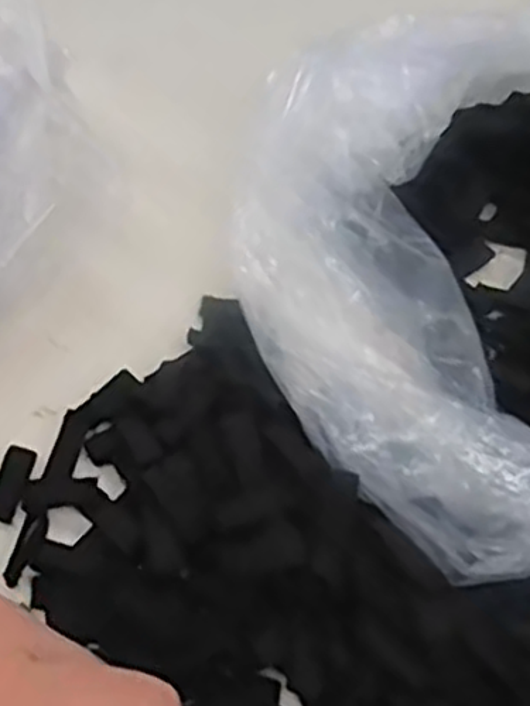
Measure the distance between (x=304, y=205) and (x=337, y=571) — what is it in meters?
0.137

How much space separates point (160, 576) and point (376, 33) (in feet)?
0.788

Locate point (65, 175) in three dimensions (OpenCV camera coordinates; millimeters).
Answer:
(-73, -65, 312)

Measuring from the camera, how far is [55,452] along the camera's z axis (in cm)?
30.5

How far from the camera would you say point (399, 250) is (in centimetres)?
33.6

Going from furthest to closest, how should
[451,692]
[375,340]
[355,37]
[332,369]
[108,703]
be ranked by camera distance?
[355,37]
[375,340]
[332,369]
[451,692]
[108,703]

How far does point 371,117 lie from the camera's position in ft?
1.140

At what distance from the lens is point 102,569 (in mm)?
279

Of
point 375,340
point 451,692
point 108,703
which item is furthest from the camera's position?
point 375,340

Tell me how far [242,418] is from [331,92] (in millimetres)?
137

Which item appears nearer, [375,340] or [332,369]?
[332,369]

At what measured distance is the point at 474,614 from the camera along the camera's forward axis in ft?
0.873

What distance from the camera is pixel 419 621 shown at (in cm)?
26.8

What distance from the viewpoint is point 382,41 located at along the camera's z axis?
368 millimetres

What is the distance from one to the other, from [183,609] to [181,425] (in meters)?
0.058

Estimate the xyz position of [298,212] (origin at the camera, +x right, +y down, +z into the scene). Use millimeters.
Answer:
(13, -54, 339)

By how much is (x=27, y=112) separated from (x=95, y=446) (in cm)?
11.8

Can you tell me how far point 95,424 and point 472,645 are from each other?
13.8cm

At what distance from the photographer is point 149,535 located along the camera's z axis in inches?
11.10

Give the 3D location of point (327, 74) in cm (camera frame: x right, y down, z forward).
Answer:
(2.5, -11.1, 34.3)

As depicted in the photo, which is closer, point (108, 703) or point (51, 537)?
point (108, 703)

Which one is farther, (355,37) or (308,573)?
(355,37)

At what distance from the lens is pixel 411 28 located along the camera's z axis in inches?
15.00
